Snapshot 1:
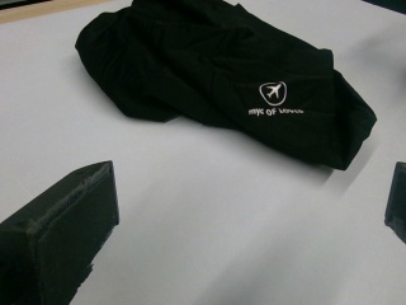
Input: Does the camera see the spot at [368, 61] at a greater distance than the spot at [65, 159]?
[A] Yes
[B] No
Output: A
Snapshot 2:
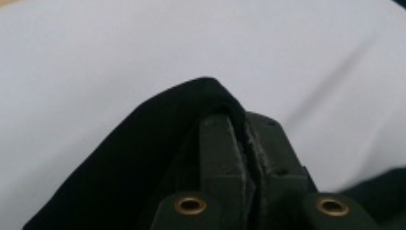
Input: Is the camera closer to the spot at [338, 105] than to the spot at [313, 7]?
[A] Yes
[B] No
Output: A
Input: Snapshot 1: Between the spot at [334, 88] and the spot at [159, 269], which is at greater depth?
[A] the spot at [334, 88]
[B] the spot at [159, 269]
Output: A
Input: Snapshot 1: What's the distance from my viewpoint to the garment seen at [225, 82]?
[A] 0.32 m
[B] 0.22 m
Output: B
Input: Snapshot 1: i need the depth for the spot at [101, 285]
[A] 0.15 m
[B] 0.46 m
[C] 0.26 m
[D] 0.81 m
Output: A
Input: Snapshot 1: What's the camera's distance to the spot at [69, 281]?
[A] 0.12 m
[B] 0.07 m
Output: B
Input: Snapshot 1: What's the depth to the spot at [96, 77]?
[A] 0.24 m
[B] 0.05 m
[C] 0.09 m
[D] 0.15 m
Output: A
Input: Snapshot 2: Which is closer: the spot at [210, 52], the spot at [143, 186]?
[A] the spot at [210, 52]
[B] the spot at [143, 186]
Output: B
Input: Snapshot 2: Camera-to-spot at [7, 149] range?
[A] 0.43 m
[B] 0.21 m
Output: B
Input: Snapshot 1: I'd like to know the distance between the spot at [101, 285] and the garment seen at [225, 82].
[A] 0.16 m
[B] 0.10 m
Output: A
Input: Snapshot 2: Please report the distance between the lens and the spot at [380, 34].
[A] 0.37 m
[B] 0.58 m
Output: A
